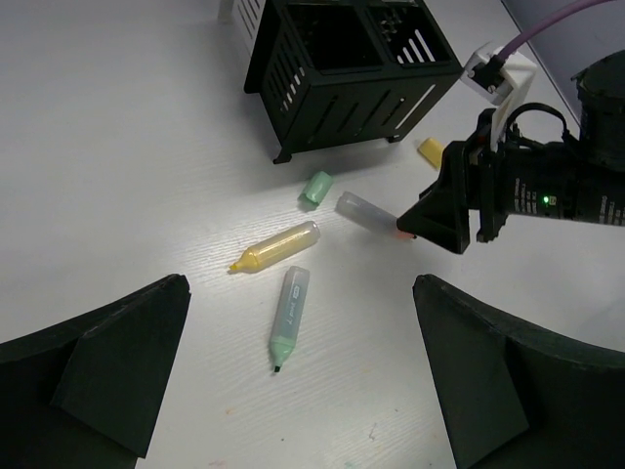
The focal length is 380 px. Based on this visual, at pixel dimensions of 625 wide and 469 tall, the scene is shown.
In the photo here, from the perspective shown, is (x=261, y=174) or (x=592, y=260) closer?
(x=261, y=174)

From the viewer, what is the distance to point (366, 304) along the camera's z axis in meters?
0.409

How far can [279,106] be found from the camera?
409 millimetres

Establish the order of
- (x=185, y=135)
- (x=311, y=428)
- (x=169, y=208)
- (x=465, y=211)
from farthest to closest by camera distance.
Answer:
1. (x=185, y=135)
2. (x=169, y=208)
3. (x=311, y=428)
4. (x=465, y=211)

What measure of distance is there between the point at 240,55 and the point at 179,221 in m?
0.235

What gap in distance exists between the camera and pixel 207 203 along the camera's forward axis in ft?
1.270

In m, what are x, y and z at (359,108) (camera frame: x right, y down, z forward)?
(0.045, -0.133, 0.386)

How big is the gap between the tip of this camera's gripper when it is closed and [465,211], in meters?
0.223

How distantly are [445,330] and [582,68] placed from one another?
2.696 ft

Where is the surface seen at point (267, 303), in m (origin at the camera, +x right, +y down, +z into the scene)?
(-0.047, 0.062, 0.372)

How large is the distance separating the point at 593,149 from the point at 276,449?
1.088ft

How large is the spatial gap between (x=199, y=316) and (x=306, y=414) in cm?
13.3

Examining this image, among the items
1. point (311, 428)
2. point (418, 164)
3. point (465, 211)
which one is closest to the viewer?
point (465, 211)

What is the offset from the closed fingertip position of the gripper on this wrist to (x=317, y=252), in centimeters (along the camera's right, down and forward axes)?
(0.9, -0.3, 26.1)

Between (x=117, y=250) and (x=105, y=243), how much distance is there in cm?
1.2

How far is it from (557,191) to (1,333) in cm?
43.5

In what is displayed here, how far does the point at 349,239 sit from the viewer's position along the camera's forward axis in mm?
430

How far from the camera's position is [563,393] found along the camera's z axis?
2.41 inches

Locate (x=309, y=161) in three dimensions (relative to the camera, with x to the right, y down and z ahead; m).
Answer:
(-0.007, -0.091, 0.448)

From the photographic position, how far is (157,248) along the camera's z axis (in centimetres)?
35.5

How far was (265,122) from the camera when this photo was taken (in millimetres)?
446

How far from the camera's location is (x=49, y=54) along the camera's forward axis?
38.5 cm

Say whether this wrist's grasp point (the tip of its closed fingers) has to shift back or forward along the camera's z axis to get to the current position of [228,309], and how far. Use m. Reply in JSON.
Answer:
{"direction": "forward", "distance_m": 0.208}

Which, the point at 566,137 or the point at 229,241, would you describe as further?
the point at 229,241

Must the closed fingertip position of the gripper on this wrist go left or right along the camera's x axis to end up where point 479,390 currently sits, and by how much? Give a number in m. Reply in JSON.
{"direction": "right", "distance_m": 0.046}

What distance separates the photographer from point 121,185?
1.193 feet

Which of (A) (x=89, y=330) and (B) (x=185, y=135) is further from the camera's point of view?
(B) (x=185, y=135)
